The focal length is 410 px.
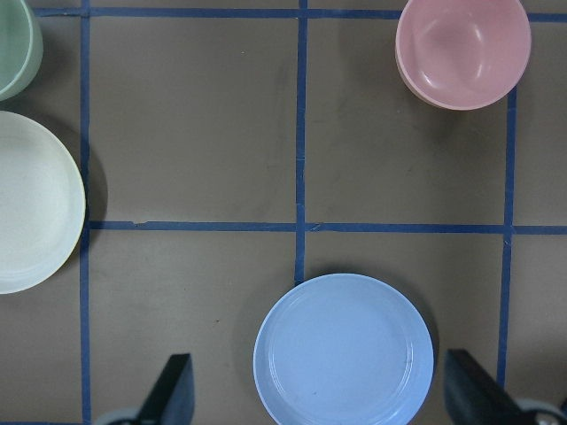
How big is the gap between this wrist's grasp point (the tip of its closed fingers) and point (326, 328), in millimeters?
325

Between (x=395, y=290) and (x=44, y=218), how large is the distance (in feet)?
1.314

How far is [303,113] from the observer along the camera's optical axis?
465mm

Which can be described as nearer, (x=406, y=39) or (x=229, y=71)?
(x=406, y=39)

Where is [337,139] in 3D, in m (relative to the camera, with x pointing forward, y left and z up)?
(0.467, -0.059, 0.083)

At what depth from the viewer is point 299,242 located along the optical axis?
0.473 m

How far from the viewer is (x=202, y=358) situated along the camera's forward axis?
480 millimetres

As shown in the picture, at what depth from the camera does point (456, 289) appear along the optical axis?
1.562 feet

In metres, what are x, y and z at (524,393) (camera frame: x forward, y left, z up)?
(0.482, -0.281, -0.213)

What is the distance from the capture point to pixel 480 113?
466 mm

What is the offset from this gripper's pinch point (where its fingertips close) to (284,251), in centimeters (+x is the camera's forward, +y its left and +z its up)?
(31.4, 1.2, 1.2)

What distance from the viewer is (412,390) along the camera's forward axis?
0.466 metres

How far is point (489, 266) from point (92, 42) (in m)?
0.518

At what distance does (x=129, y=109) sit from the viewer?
46.5 cm

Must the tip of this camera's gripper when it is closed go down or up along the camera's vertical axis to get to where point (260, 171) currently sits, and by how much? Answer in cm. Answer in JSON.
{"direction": "up", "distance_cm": 10.5}

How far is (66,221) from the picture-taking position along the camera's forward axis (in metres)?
0.461

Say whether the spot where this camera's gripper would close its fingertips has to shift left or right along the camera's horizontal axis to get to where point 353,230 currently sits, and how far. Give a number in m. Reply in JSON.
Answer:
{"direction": "right", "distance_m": 0.067}

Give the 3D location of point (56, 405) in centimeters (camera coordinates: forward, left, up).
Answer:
(48.2, 26.9, -22.7)

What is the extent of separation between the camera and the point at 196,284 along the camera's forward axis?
47.5cm

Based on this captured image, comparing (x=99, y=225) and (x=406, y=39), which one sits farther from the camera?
(x=99, y=225)

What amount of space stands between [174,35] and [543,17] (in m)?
0.415

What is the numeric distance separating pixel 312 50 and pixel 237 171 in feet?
0.521

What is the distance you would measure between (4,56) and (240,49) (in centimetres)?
26.3

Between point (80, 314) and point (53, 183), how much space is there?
0.153 meters

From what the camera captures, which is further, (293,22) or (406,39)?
(293,22)
